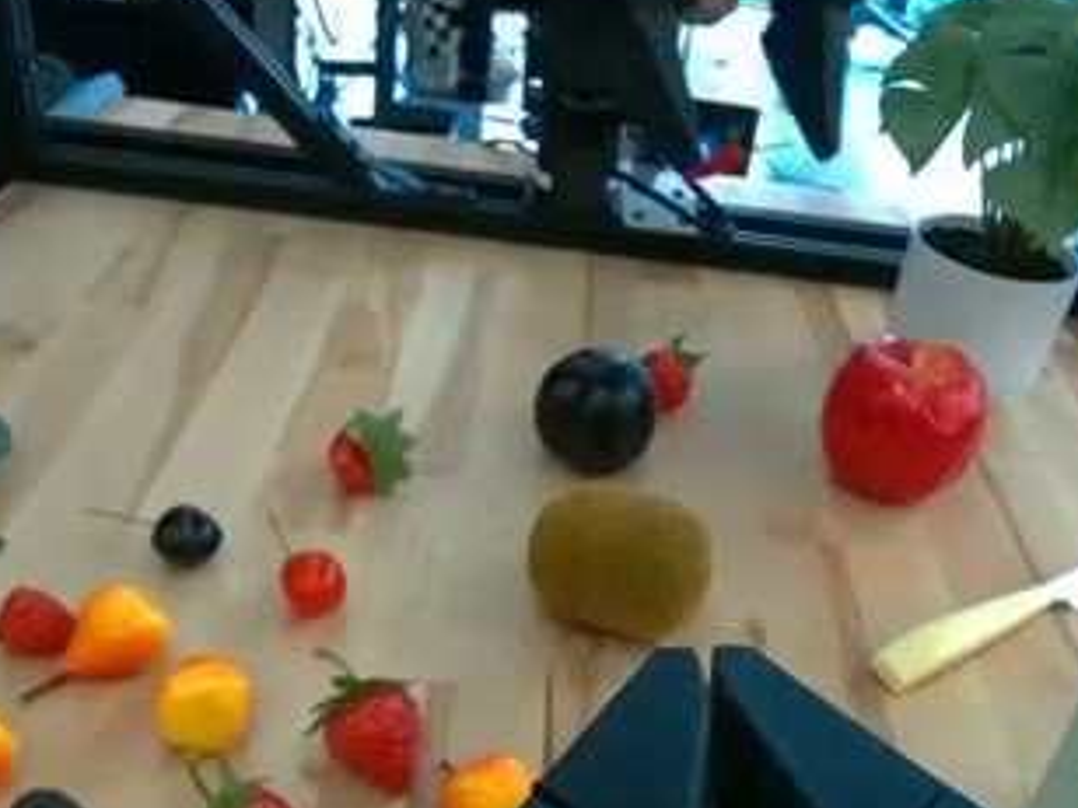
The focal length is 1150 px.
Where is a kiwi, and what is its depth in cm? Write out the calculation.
Position in the image: (614, 543)
Edge pixels: (529, 538), (709, 583)
Span in pixels = √((709 - 529)² + (583 - 538)²) = 186 px
Real span ≈ 7.1 cm
Distance = focal length × real span / span in pixels = 1150 × 7.1 / 186 = 43.9 cm
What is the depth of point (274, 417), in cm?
54.5
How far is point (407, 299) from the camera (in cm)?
66.6
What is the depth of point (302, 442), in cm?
53.2
